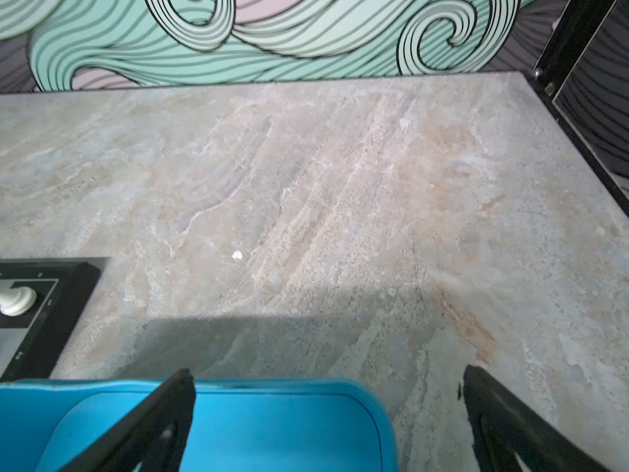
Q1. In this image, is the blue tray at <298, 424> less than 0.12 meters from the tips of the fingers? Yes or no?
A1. yes

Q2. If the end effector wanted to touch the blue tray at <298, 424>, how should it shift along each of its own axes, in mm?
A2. left: 14 millimeters, down: 72 millimeters, forward: 27 millimeters

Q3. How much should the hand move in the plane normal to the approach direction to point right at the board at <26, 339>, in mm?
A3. left: 188 millimeters, down: 48 millimeters

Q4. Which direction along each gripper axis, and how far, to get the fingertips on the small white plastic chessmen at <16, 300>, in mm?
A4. left: 202 millimeters, down: 32 millimeters, forward: 79 millimeters

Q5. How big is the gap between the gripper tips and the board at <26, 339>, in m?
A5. about 0.204 meters

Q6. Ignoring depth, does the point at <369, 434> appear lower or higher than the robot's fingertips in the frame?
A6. lower

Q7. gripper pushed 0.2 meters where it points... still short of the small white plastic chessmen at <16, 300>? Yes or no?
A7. no

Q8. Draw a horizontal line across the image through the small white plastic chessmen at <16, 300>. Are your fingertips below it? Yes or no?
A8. yes

